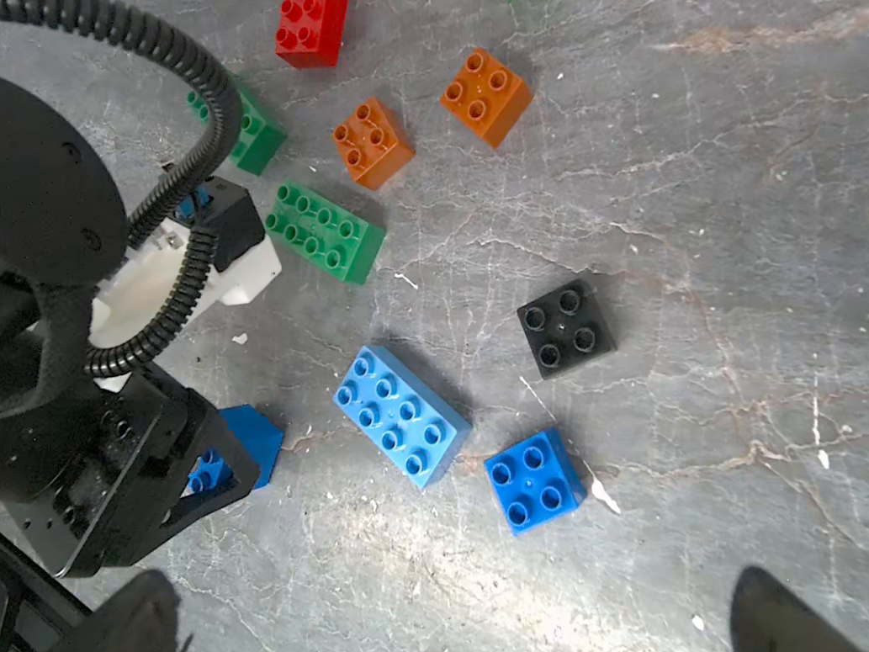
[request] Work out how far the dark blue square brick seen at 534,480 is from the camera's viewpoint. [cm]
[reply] 24.0 centimeters
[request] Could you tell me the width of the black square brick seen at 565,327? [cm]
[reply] 3.4 centimeters
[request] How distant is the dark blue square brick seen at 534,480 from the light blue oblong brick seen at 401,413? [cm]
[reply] 6.8 centimeters
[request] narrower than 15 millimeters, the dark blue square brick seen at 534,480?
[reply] no
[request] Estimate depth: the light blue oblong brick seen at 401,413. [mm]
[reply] 266 millimeters
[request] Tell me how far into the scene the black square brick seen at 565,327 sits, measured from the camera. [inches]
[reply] 9.5 inches
